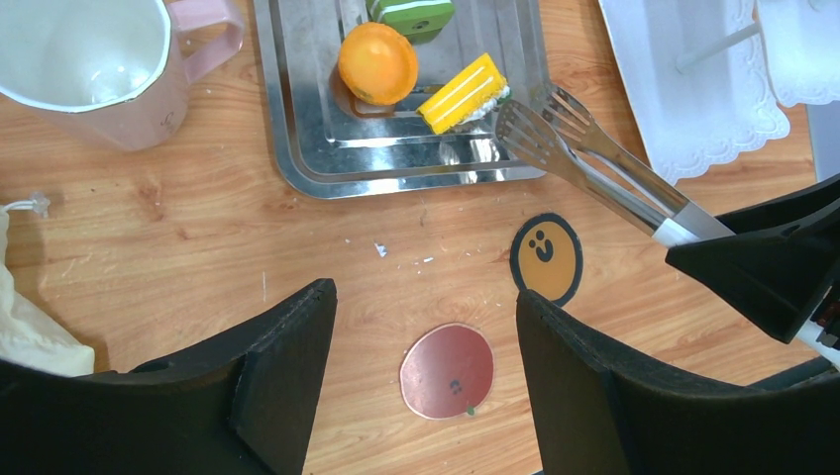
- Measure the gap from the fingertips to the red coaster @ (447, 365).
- 23.3 centimetres
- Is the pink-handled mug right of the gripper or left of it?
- Left
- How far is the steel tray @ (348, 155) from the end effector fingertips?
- 22.3 centimetres
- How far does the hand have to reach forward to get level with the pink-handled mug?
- 17.5 centimetres
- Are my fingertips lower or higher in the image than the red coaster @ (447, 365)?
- Higher
